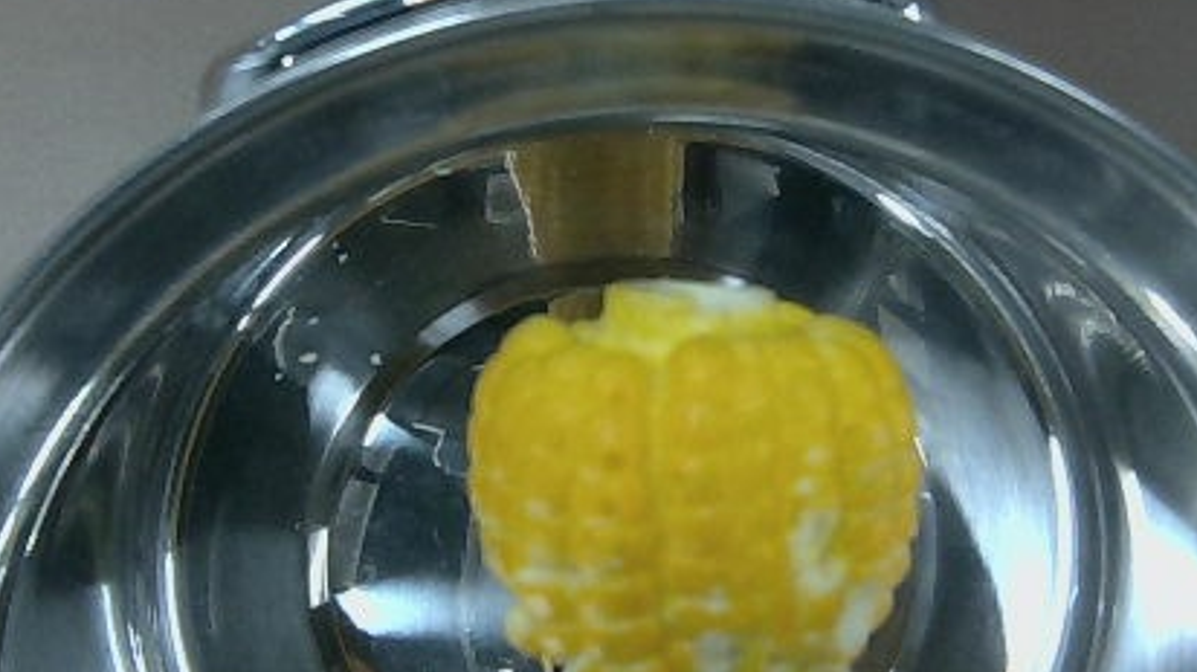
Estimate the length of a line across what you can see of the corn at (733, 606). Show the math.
Real span ≈ 4.0 cm
Opposite edges: (514, 606), (888, 606)
Span in pixels = 888 − 514 = 374 px
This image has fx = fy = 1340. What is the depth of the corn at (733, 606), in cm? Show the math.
Distance = focal length × real span ÷ span in pixels = 1340 × 4.0 ÷ 374 = 14.3 cm
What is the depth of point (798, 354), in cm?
14.7
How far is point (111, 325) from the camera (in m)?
0.19
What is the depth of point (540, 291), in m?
0.27
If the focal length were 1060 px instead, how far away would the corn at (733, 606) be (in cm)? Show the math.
Distance = focal length × real span ÷ span in pixels = 1060 × 4.0 ÷ 374 = 11.3 cm
